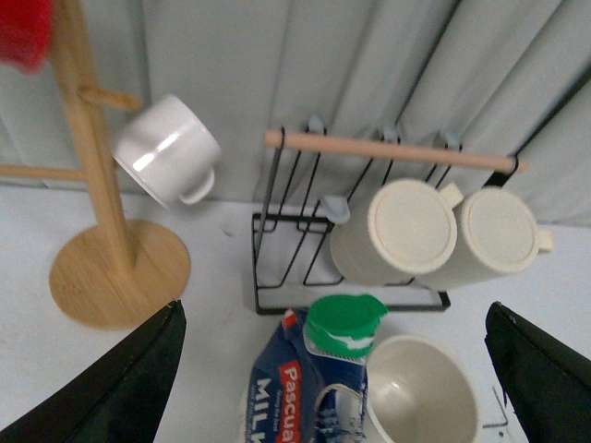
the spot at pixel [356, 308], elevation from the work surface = 20.5 cm
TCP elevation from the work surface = 25.9 cm
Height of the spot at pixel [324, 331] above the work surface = 20.7 cm
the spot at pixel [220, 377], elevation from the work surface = 0.0 cm
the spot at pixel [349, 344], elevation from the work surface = 20.8 cm
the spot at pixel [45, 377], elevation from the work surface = 0.0 cm
